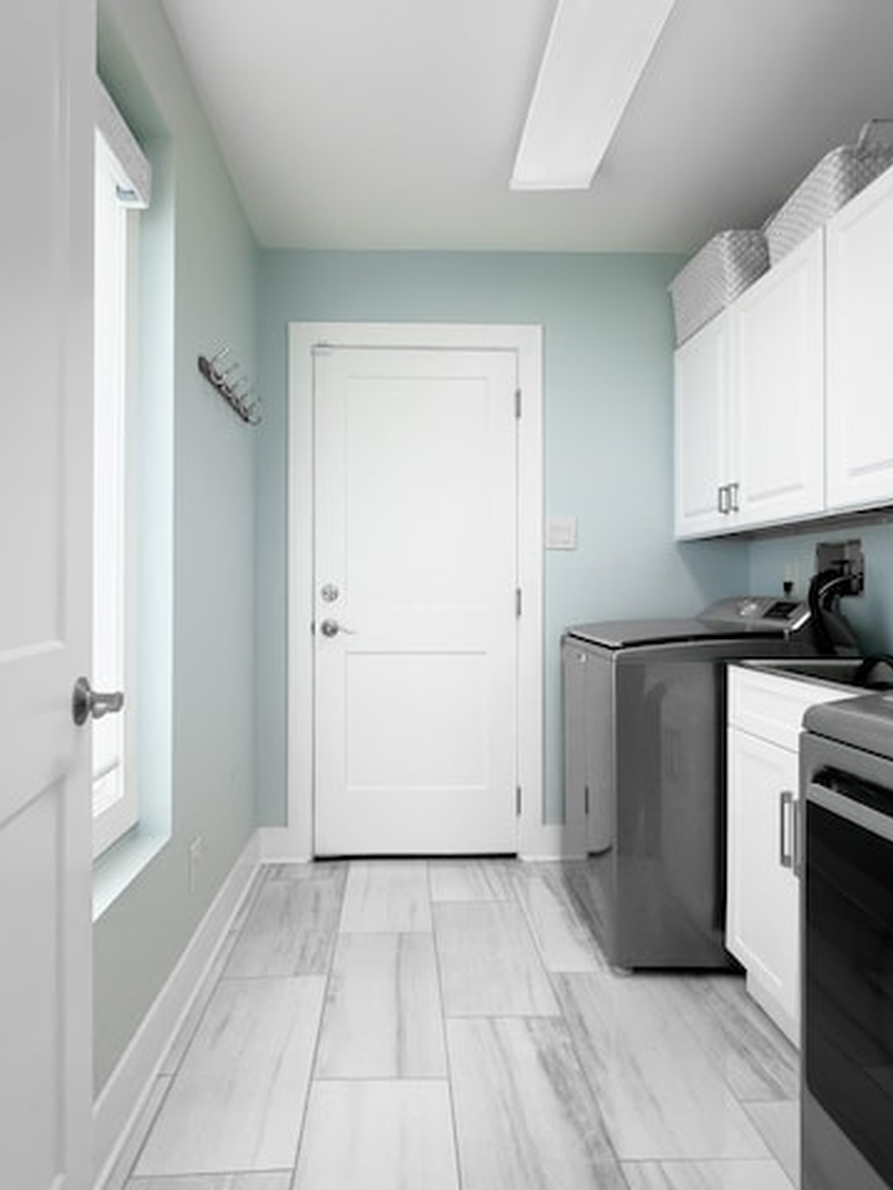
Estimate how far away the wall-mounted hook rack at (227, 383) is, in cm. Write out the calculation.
Endpoints: (203, 354), (256, 424)
Real span ≈ 26.4 cm
Span in pixels = √((256 - 203)² + (424 - 354)²) = 88 px
Focal length ≈ 780 px
Depth = focal length × real span / span in pixels = 780 × 26.4 / 88 = 234.0 cm
